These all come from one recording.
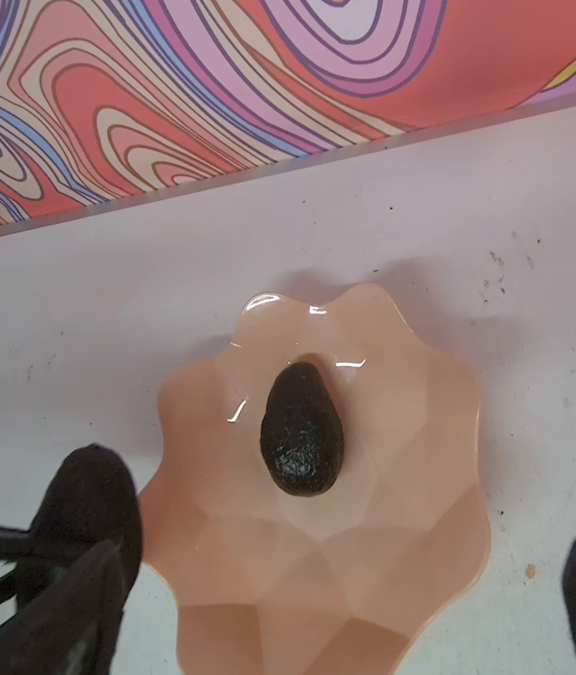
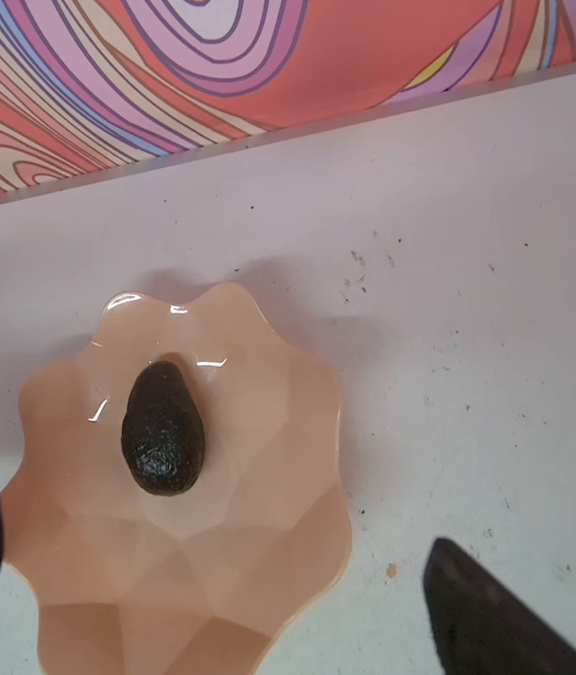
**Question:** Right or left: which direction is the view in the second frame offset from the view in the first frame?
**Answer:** Right

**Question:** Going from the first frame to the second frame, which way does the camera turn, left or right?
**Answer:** Right

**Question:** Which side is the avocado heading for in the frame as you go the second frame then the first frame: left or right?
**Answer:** Right

